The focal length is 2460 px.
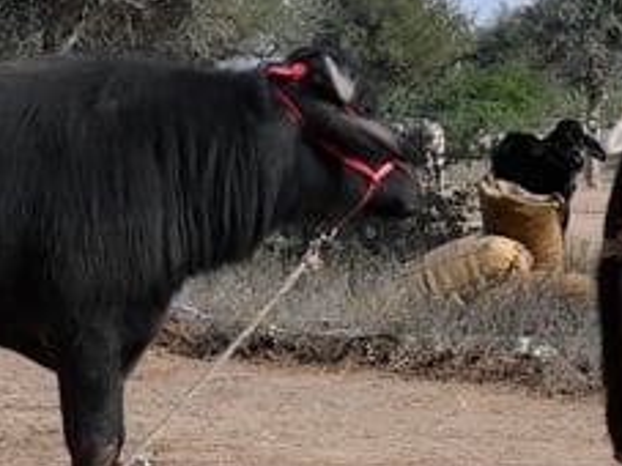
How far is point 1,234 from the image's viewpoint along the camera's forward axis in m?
10.3

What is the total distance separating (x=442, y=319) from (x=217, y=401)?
8.57 feet

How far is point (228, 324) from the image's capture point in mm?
19806

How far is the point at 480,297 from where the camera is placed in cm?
1931

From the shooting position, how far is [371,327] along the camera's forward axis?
19.2 m

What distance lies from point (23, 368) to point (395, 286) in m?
3.18

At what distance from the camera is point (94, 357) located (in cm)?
1032

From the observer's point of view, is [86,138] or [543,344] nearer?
[86,138]

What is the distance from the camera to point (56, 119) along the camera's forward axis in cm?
1049

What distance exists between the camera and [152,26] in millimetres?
34193

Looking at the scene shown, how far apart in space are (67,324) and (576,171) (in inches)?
522

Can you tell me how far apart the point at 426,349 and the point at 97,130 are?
8340 mm

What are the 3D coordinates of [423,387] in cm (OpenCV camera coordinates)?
(81, 111, 1763)

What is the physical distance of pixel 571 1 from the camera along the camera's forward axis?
53.1 meters

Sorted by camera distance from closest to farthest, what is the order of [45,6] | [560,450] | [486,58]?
[560,450], [45,6], [486,58]

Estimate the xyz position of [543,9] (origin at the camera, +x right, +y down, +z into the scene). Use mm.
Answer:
(5134, -4922, 54473)

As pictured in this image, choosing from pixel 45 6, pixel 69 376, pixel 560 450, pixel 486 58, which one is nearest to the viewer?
pixel 69 376

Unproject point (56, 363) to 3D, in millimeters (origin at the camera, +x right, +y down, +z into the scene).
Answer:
(-1092, 557, 10500)

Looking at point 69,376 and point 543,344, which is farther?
point 543,344

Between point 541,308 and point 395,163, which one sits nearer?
point 395,163

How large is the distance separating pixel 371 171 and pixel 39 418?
19.2 feet

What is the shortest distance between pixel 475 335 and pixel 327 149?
8006 millimetres

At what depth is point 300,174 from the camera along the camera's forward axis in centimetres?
1067
